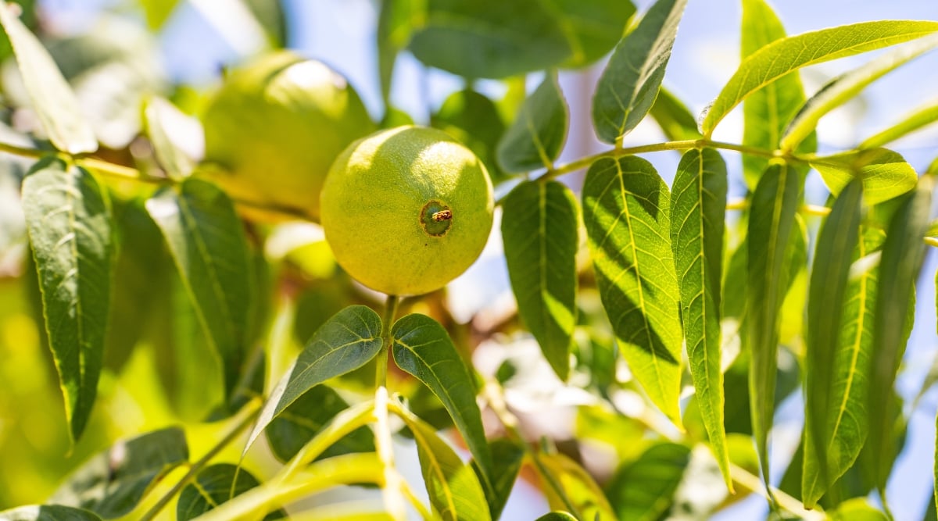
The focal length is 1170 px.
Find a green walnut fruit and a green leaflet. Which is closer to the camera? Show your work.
Green walnut fruit: at (280, 131), depth ≈ 37.6 cm
Green leaflet: at (702, 280), depth ≈ 29.0 cm
Comparison: 29.0 < 37.6
Answer: green leaflet
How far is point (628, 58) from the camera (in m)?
0.306
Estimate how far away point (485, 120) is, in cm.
44.8
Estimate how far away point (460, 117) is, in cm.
44.8
